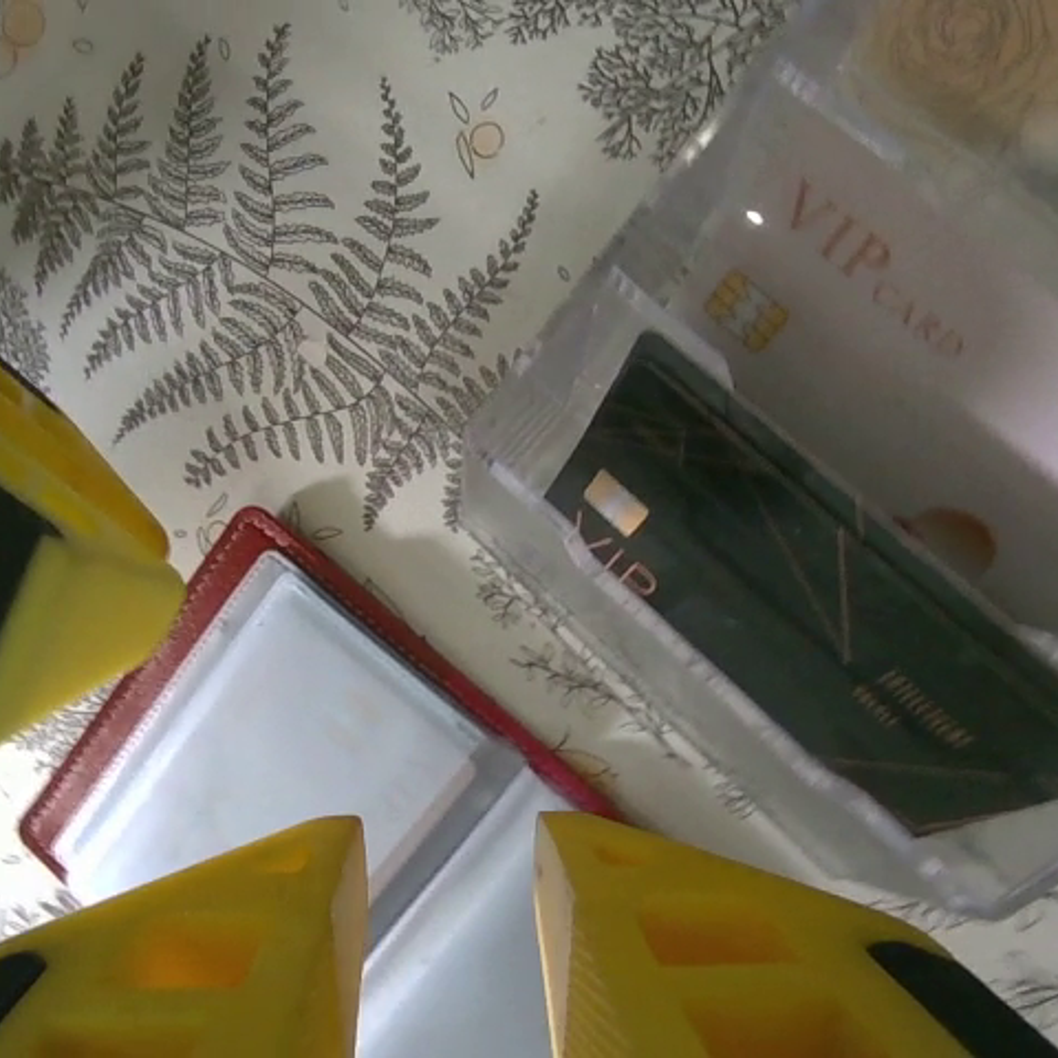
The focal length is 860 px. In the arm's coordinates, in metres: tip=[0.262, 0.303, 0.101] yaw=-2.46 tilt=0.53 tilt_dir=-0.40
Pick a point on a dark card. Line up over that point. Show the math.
Dark card: pixel (878, 662)
Spot straight below the gripper: (560, 709)
Gap right in the image ≈ 0.052 m
Gap up in the image ≈ 0.017 m
Image right, in the arm's axes = (cos(yaw), sin(yaw)) = (cos(-2.46), sin(-2.46)) = (-0.777, -0.630)
Image up, in the arm's axes = (-sin(yaw), cos(yaw)) = (0.630, -0.777)
Move = gap right · image right + gap up · image up = 0.052 · (-0.777, -0.630) + 0.017 · (0.630, -0.777) = (-0.030, -0.046) m
Target = tip + move = (0.262, 0.303) + (-0.030, -0.046) = (0.232, 0.257) m
Distance to move = √((-0.030)² + (-0.046)²) = 0.055 m
Lined up before moving (within 0.02 m)? 0.055 ≥ 0.02, so no
